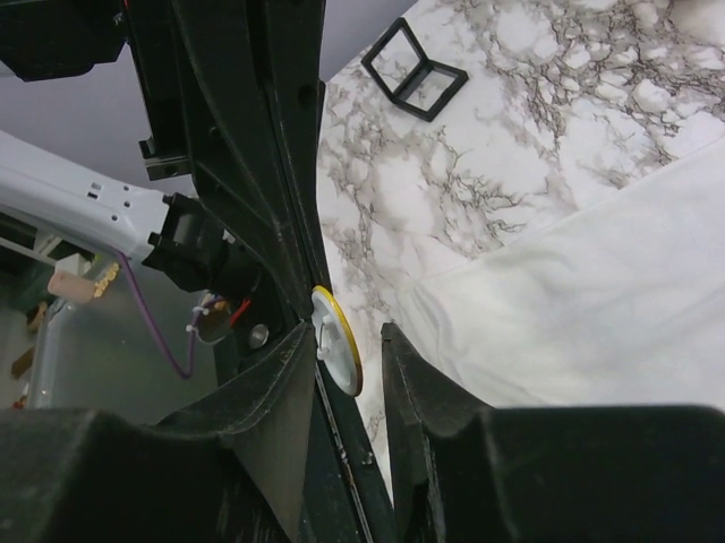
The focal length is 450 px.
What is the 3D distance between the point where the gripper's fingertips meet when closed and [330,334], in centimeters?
1.5

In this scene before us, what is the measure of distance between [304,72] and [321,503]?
0.365 meters

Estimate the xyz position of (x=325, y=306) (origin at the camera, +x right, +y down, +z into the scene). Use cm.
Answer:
(-1.4, 1.1, 15.7)

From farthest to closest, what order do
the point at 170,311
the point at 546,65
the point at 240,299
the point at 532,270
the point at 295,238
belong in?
the point at 170,311 → the point at 240,299 → the point at 546,65 → the point at 532,270 → the point at 295,238

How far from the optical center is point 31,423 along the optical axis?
34 mm

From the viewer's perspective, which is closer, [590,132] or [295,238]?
[295,238]

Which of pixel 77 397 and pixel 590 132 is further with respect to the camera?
pixel 77 397

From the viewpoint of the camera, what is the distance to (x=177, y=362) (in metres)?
0.590

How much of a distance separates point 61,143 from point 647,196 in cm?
74.6

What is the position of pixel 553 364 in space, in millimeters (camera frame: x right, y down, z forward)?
(141, 68, 333)

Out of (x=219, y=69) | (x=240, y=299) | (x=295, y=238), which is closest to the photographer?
(x=219, y=69)

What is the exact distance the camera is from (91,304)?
803mm

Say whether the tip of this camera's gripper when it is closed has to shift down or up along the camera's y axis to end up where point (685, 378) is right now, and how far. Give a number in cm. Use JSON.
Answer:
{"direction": "down", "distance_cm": 4.8}

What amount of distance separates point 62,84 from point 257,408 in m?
0.705

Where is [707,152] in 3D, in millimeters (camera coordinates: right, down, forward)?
(261, -93, 335)

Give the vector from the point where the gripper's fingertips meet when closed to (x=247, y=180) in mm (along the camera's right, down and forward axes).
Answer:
(-37, -54, 12)

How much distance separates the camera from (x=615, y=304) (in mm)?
327

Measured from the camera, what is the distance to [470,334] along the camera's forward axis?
14.92 inches

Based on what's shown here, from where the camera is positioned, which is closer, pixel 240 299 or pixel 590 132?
pixel 590 132

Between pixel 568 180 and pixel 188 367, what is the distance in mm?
487

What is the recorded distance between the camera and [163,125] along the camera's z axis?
183mm

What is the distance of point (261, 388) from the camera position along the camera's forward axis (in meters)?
0.089

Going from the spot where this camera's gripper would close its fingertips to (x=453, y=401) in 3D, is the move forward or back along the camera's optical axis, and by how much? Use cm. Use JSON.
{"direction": "back", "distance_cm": 6.8}

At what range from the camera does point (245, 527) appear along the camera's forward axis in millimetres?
69

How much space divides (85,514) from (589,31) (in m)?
0.546

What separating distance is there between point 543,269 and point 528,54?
0.258 metres

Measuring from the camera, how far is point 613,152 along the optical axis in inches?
14.84
